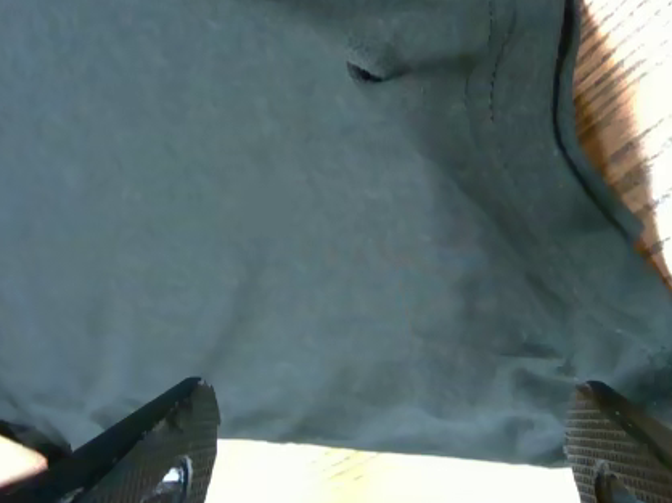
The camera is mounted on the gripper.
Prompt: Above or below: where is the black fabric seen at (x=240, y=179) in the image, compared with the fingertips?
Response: above

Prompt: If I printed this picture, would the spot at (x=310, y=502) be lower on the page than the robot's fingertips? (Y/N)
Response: Y

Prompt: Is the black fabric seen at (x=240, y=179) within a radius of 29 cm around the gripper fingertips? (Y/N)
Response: Y

